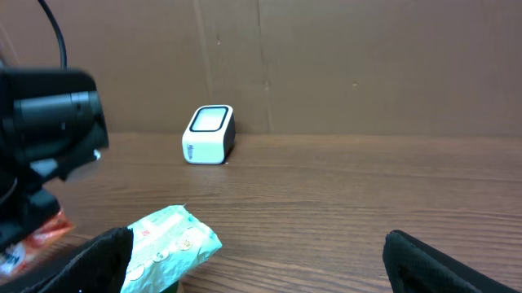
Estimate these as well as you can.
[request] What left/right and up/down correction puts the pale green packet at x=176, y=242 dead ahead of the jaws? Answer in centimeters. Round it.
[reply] The offset is 6 cm left and 8 cm down.
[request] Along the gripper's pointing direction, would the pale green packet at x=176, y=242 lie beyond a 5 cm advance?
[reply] yes
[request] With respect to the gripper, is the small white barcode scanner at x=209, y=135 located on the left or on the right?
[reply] Left.
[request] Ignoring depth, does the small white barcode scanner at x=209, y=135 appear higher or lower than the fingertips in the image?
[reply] The small white barcode scanner at x=209, y=135 is higher in the image.
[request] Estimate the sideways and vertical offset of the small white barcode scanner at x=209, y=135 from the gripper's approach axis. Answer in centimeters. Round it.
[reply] In the gripper frame, pointing the fingers straight at the small white barcode scanner at x=209, y=135 calls for a shift of 10 cm left and 13 cm down.
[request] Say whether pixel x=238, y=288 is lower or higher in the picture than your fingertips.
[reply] In the picture, pixel x=238, y=288 appears lower than the fingertips.
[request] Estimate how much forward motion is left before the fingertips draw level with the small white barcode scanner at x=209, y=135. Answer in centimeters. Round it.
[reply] Something like 41 cm.
